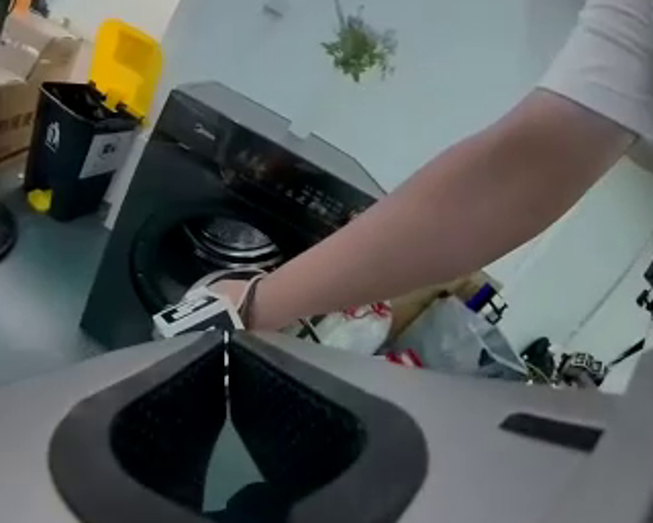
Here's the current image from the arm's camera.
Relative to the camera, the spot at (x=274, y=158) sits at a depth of 57.6 centimetres.
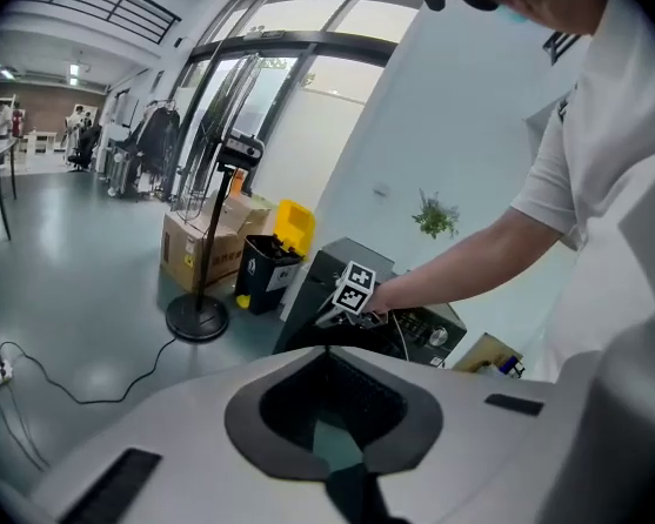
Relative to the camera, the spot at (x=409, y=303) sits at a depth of 36.6 centimetres.
